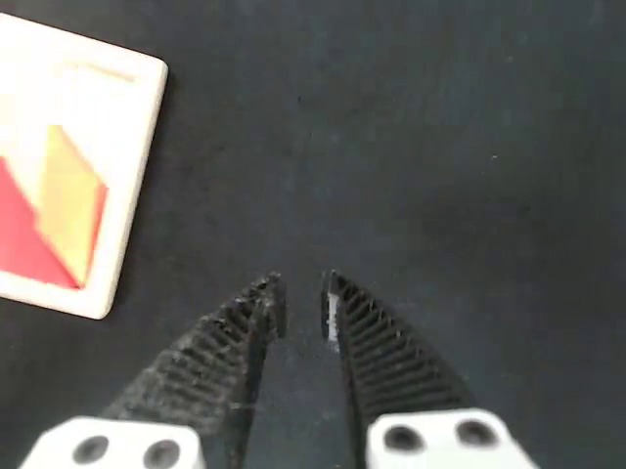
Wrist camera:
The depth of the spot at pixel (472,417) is 7.8 cm.
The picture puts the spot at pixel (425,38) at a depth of 20.9 cm.
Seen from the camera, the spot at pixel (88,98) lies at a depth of 19.6 cm.
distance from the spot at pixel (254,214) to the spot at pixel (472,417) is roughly 14.6 cm
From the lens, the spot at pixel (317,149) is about 20.8 cm away.
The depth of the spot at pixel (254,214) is 20.8 cm.
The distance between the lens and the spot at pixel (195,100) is 20.1 cm.
